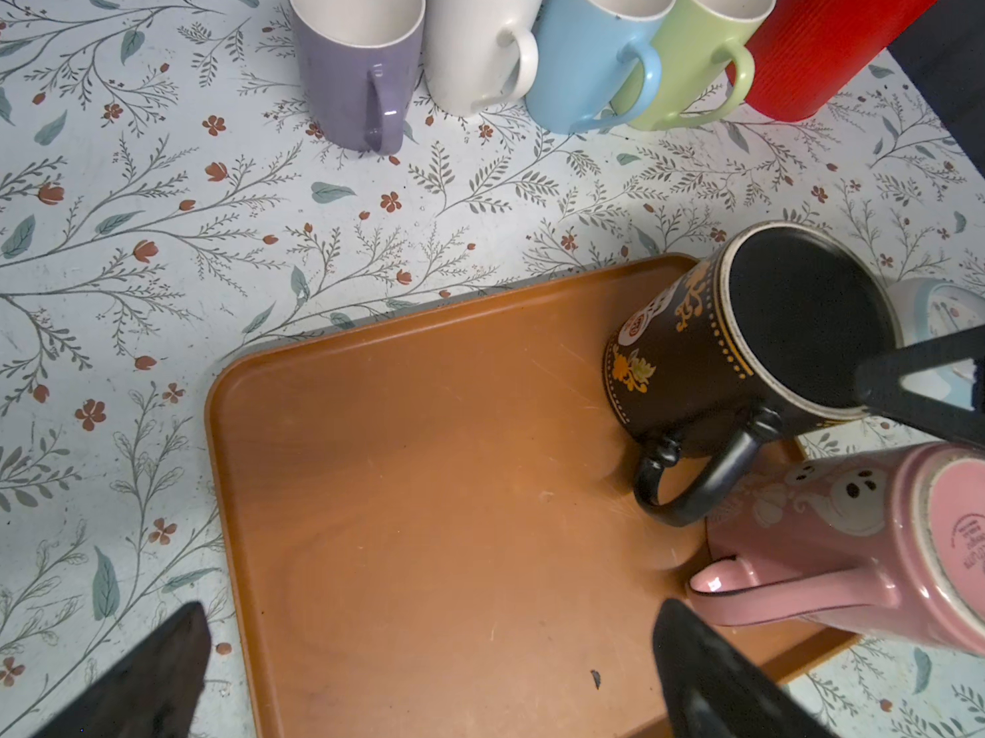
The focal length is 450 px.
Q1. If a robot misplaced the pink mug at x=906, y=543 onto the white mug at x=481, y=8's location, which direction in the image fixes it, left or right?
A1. right

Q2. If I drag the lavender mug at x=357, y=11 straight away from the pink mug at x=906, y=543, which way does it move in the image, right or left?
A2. left

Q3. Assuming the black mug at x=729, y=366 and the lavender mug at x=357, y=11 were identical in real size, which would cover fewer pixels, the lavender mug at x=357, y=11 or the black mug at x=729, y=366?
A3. the lavender mug

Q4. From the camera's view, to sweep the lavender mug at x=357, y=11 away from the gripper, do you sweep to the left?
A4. yes

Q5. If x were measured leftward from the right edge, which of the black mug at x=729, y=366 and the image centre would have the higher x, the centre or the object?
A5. the centre

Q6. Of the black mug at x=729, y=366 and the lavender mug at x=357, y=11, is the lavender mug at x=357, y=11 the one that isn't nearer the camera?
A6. yes

